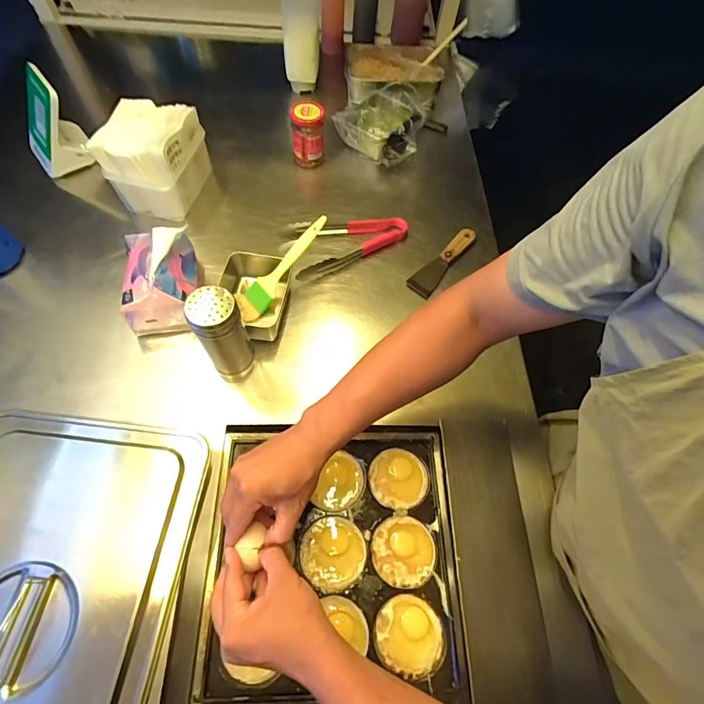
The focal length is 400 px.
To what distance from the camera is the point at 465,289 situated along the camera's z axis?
40.6 centimetres

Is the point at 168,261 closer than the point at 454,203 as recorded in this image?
Yes

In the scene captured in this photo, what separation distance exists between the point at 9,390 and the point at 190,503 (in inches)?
12.89

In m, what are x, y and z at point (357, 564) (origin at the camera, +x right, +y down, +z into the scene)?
(0.006, 0.261, 0.485)

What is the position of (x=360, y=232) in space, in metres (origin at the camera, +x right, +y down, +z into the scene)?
(0.017, -0.227, 0.750)

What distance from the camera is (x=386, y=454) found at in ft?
1.802

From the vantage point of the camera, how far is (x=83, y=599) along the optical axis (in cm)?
42.3

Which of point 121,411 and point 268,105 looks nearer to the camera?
point 121,411

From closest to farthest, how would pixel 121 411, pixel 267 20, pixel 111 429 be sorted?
pixel 111 429 → pixel 121 411 → pixel 267 20

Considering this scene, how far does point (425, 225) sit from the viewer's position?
763mm

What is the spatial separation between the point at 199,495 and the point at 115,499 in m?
0.093

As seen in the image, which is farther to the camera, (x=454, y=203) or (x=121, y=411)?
(x=454, y=203)

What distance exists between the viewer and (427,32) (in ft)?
3.788

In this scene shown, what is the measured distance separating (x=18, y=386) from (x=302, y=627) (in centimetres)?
52.5

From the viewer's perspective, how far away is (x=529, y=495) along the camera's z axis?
3.603ft

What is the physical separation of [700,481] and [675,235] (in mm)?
139

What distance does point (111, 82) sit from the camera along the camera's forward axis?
122.1cm

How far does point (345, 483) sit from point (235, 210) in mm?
552

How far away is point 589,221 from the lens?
276 millimetres

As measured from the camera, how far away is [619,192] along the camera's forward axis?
251mm

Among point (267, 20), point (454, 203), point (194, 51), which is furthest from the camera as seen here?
point (194, 51)

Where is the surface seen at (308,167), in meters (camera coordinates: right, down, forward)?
(-0.090, -0.383, 0.822)

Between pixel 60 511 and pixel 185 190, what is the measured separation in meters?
0.543
